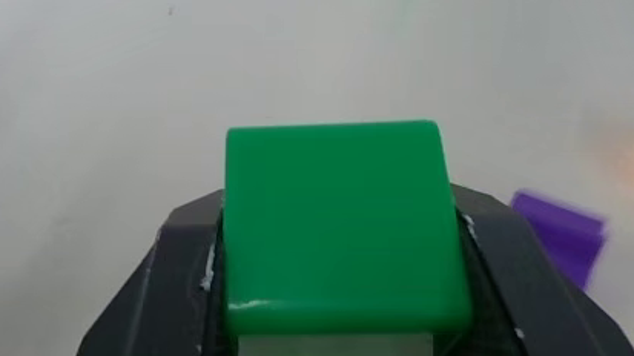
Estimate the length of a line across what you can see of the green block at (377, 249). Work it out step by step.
Real size ≈ 2.8 cm
Opposite edges: (225, 253), (461, 248)
Size in pixels = √((461 − 225)² + (253 − 248)²) = 236 px
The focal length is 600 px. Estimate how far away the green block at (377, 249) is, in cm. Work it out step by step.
Distance from the camera = focal length × real size / size in pixels = 600 × 2.8 / 236 = 7.1 cm
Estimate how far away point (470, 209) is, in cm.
7.5
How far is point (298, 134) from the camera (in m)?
0.080
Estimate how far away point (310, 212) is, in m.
0.075
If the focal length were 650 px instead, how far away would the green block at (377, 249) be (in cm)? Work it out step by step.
Distance from the camera = focal length × real size / size in pixels = 650 × 2.8 / 236 = 7.7 cm
